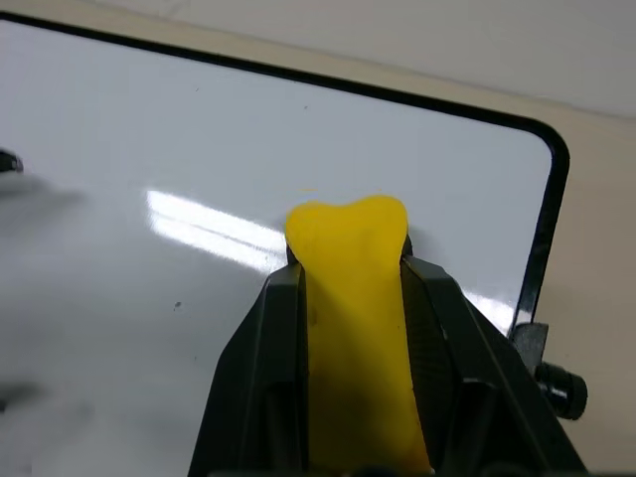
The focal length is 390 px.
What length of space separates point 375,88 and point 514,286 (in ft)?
0.278

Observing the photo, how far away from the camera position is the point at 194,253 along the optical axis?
12.4 centimetres

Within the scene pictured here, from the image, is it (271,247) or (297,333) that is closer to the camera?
(297,333)

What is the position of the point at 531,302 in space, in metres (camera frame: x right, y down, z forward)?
(0.058, 0.017, 0.103)

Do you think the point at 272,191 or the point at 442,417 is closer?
the point at 442,417

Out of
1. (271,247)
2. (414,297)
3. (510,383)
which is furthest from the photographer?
(271,247)

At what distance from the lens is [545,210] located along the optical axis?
11.2 centimetres

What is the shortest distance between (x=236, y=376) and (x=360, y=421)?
0.121 feet

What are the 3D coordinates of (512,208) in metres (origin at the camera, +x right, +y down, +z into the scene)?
(0.058, -0.009, 0.113)

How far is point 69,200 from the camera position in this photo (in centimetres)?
13.6

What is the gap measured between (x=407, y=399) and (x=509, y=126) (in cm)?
9.5

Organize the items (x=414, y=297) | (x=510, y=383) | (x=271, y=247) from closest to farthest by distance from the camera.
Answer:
(x=510, y=383)
(x=414, y=297)
(x=271, y=247)

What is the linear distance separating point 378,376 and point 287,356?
33 mm

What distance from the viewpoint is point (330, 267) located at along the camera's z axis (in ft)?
0.321

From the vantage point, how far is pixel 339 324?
0.306ft

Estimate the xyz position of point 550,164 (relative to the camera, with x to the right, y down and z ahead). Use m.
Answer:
(0.073, -0.023, 0.120)

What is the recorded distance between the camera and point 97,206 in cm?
13.5

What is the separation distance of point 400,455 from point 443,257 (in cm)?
5.2

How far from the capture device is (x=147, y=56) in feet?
0.535

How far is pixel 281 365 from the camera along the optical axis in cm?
6.4

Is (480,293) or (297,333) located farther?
(480,293)

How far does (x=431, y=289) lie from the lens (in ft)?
0.253

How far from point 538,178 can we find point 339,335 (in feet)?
0.256
